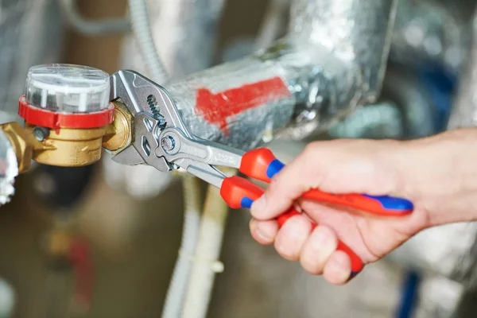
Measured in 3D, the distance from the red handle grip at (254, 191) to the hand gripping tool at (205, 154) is 1.9in.
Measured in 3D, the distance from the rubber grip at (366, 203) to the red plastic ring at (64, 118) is 9.3in.
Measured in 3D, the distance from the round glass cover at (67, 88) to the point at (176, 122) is 4.0in.
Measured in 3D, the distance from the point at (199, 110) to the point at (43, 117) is 5.7in.
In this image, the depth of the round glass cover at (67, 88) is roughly 27.4in.
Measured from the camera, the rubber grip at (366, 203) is 28.9in away.
